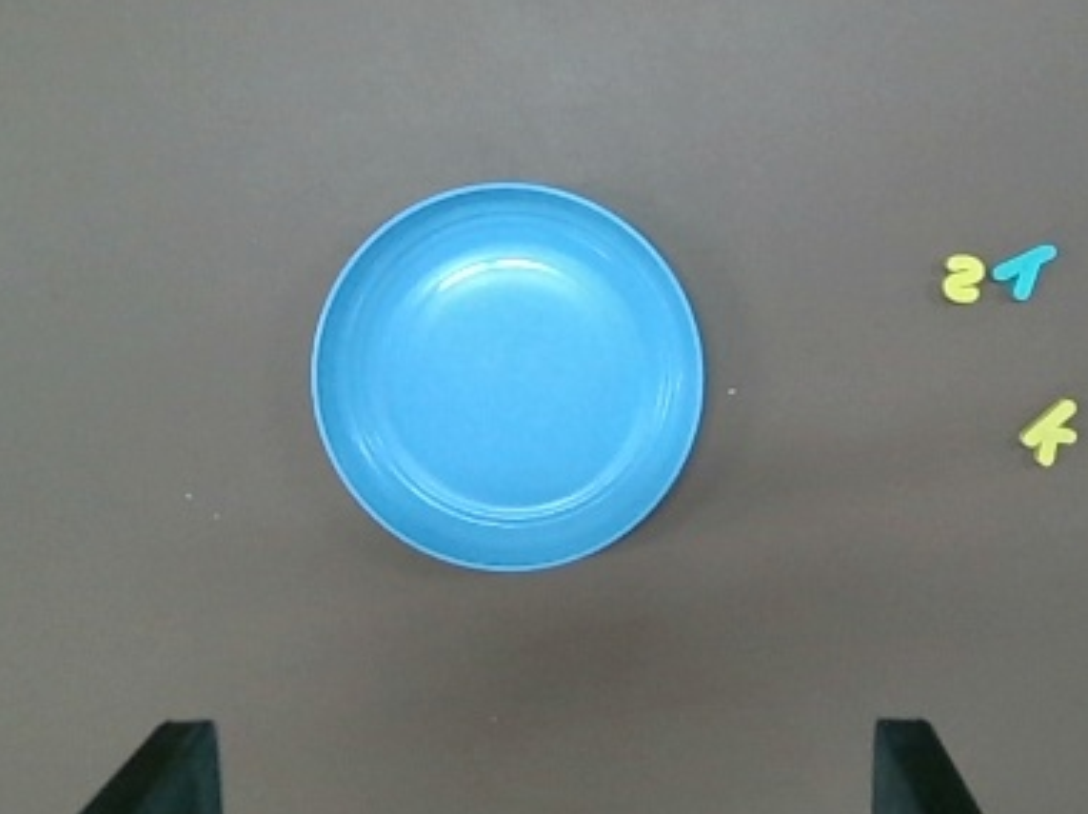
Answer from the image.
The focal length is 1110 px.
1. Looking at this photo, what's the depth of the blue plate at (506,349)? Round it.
About 57cm.
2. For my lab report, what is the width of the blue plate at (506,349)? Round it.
Roughly 20cm.
